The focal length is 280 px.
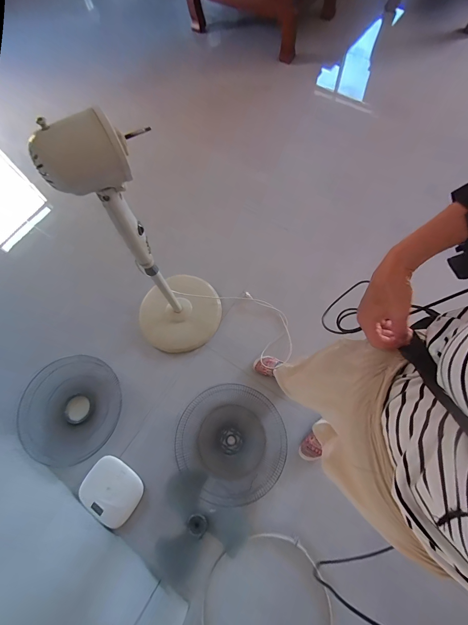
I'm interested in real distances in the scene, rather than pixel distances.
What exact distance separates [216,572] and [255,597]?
14.8 cm

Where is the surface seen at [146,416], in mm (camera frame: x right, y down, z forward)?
(-382, 458, 1234)

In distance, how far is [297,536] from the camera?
1010mm

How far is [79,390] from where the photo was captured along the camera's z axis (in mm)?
1263

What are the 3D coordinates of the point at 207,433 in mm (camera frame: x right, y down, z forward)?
(-108, 501, 1159)

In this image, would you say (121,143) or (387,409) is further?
(121,143)

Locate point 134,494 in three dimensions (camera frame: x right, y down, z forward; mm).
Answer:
(-391, 717, 1108)

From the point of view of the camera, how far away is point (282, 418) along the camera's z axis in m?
1.175

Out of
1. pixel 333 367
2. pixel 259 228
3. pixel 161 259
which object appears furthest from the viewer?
pixel 259 228

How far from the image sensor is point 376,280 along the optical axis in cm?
34.6

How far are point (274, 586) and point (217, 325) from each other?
3.205ft

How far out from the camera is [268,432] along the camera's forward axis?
1164mm

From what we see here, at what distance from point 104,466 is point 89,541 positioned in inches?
9.35

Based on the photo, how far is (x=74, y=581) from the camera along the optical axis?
92.2 centimetres

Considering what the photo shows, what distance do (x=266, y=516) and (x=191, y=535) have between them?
0.286 meters

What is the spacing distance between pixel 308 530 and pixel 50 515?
922 millimetres

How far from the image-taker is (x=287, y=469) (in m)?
1.105

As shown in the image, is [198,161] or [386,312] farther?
[198,161]

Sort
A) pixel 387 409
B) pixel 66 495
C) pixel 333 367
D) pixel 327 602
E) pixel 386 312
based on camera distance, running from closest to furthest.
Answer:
pixel 387 409 → pixel 386 312 → pixel 333 367 → pixel 327 602 → pixel 66 495

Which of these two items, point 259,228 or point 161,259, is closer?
point 161,259

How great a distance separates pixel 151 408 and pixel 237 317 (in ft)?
1.863

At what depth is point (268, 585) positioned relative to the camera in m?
0.941

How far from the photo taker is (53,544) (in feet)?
3.081
